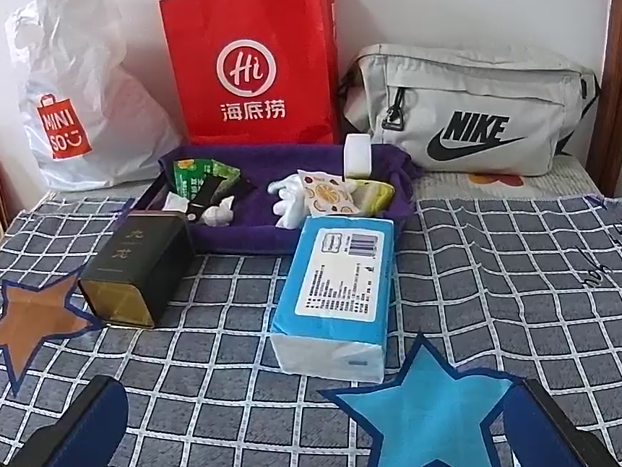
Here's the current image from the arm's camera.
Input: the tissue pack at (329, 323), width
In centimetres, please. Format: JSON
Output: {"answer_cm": 9.0}
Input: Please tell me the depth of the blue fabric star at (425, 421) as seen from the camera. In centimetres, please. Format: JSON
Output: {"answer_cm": 32.1}
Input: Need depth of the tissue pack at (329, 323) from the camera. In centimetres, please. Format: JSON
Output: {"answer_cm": 34.2}
